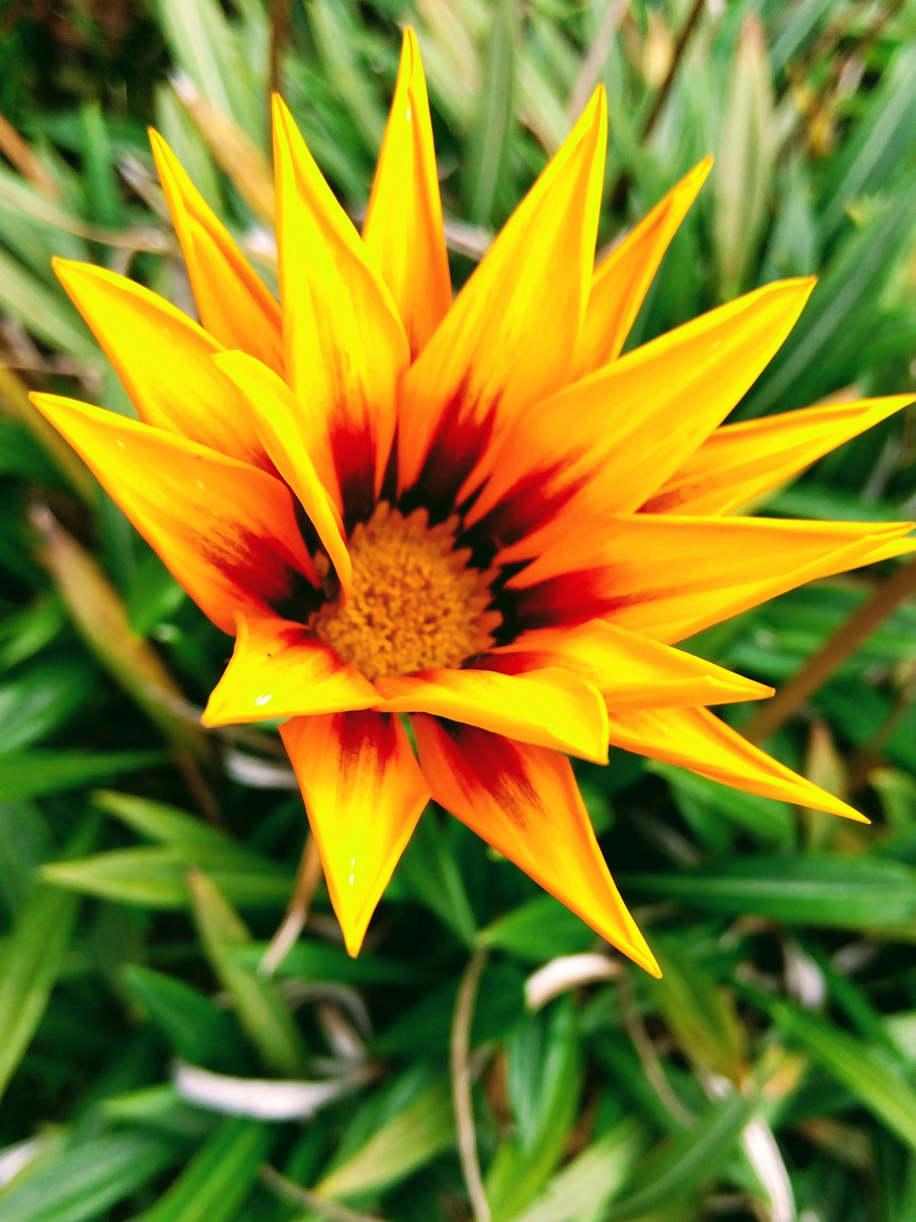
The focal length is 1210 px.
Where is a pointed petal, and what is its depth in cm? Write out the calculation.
Pixel: (336, 323)
Endpoints: (277, 99), (369, 513)
Size in the image = √((369 − 277)² + (513 − 99)²) = 424 px
True size ≈ 3.1 cm
Distance = focal length × true size / size in the image = 1210 × 3.1 / 424 = 8.8 cm
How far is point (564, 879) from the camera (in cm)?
8.0
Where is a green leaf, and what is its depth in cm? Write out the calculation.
Pixel: (168, 876)
Endpoints: (43, 871), (290, 884)
Size in the image = √((290 − 43)² + (884 − 871)²) = 247 px
True size ≈ 2.6 cm
Distance = focal length × true size / size in the image = 1210 × 2.6 / 247 = 12.7 cm
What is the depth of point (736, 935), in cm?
15.3
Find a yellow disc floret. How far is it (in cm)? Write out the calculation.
Pixel: (408, 598)
Endpoints: (354, 664), (457, 519)
Size in the image = √((457 − 354)² + (664 − 519)²) = 178 px
True size ≈ 1.7 cm
Distance = focal length × true size / size in the image = 1210 × 1.7 / 178 = 11.6 cm
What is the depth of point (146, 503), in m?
0.08
